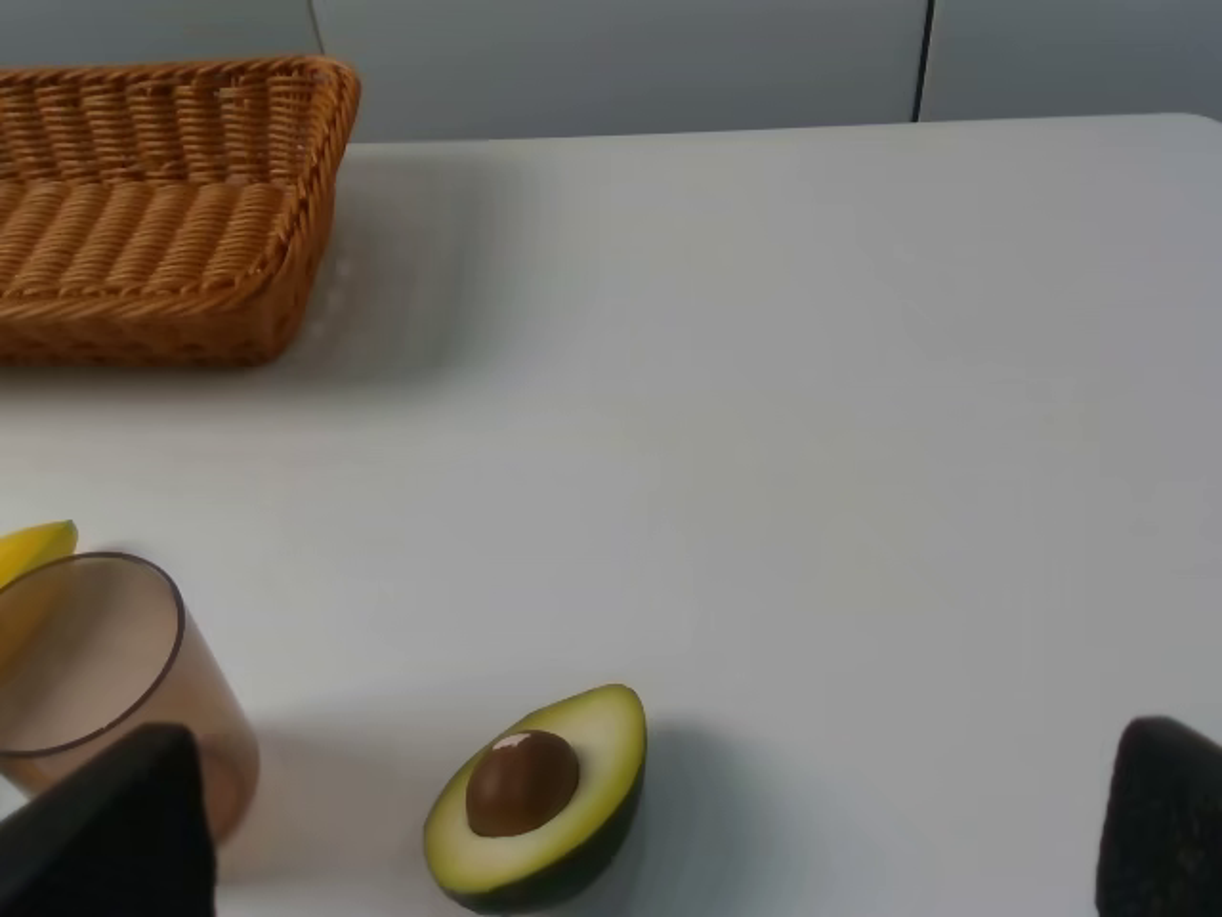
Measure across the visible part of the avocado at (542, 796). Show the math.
True size ≈ 5.1 cm
Opposite edges: (497, 739), (602, 870)
Size in pixels = √((602 - 497)² + (870 - 739)²) = 168 px
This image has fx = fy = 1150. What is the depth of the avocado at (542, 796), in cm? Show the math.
Distance from the camera = focal length × true size / size in pixels = 1150 × 5.1 / 168 = 34.9 cm
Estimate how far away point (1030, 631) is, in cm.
42.7
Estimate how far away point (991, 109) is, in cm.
72.4
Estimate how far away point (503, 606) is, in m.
0.450
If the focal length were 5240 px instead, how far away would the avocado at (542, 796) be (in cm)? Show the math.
Distance from the camera = focal length × true size / size in pixels = 5240 × 5.1 / 168 = 159.1 cm
